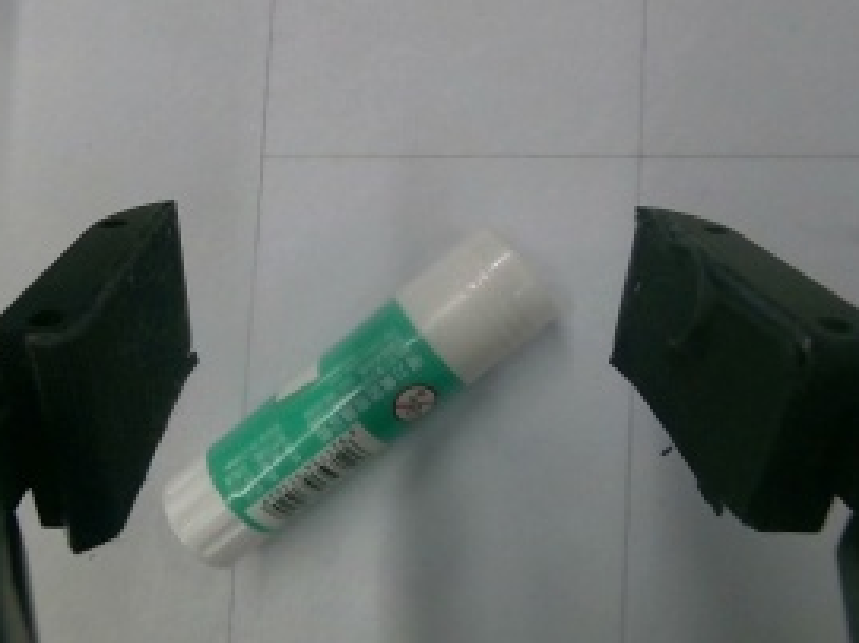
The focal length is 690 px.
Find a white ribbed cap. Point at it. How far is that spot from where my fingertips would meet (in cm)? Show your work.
Where the fingertips would meet: at (388, 287), depth ~ 10.8 cm
White ribbed cap: at (477, 302), depth ~ 14.5 cm
Ahead = object depth - fingertip depth = 14.5 - 10.8 = 3.7 cm
Right of the fingertips ~ 2.0 cm
Down from the fingertips ~ 0.2 cm
Straight-line distance = sqrt(ahead**2 + right**2 + down**2) = sqrt(3.7**2 + 2.0**2 + 0.2**2) = 4.2 cm
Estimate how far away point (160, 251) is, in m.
0.101
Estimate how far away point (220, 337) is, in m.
0.180
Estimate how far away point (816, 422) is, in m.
0.077
